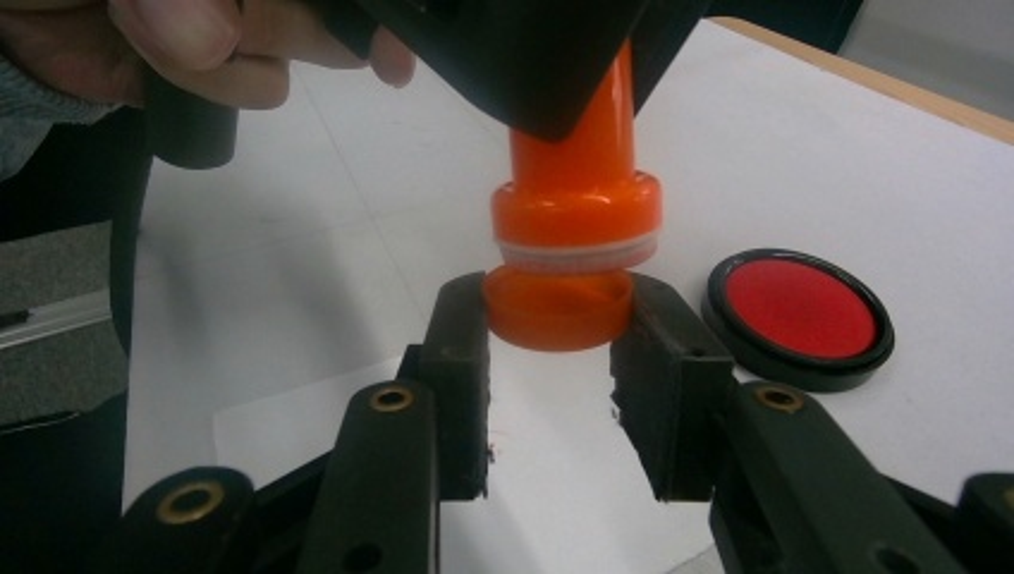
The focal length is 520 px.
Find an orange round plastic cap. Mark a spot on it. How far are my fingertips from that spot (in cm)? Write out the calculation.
Where the fingertips would meet: pixel (547, 316), depth ≈ 11.2 cm
Orange round plastic cap: pixel (553, 314), depth ≈ 7.7 cm
Forward = object depth − fingertip depth = 7.7 − 11.2 = -3.5 cm
Right of the fingertips ≈ -0.2 cm
Down from the fingertips ≈ -0.2 cm
Distance = √(forward² + right² + down²) = √((-3.5)² + (-0.2)² + (-0.2)²) = 3.5 cm
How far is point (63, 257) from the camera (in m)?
1.182
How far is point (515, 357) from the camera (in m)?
0.198
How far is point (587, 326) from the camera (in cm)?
7.9
